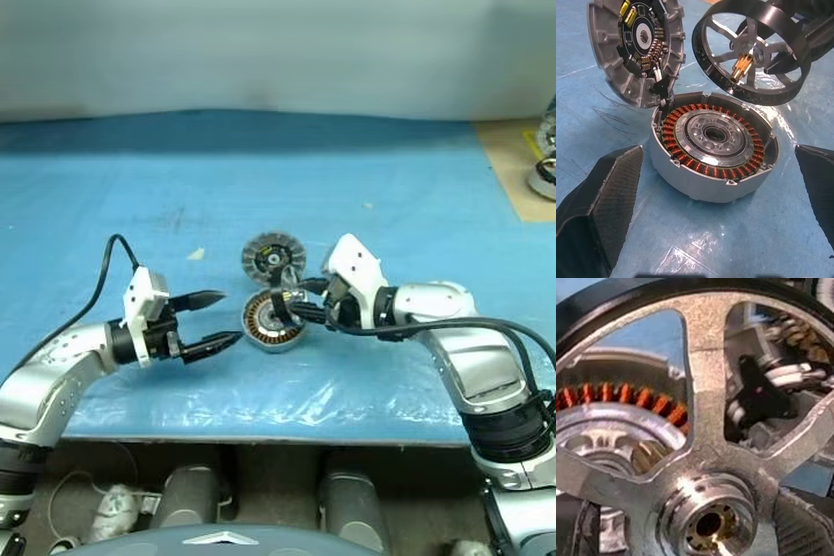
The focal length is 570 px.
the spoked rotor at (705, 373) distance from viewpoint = 91 millimeters
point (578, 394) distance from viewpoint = 128 millimeters
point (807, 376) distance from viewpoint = 123 millimeters
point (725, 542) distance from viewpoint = 99 millimeters
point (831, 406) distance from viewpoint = 106 millimeters
